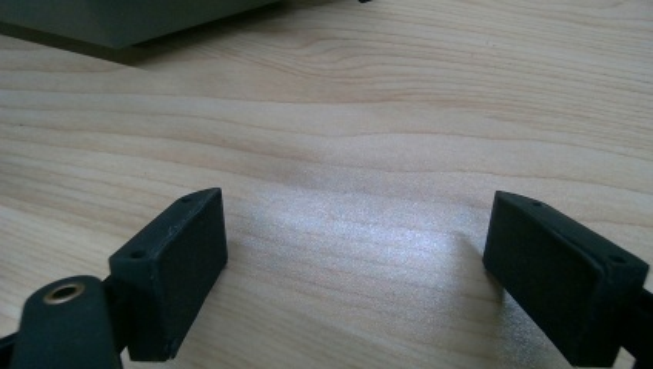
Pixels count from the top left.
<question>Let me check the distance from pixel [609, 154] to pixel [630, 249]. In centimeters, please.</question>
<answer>roughly 3.1 centimeters</answer>
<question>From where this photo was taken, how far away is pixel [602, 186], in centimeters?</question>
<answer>I'd say 9.7 centimeters.</answer>
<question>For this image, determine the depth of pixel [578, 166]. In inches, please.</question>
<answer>Maybe 3.9 inches.</answer>
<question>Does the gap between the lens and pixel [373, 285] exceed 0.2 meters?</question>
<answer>no</answer>
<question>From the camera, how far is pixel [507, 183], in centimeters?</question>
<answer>Close to 9.7 centimeters.</answer>
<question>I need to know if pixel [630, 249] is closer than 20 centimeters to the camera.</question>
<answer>yes</answer>
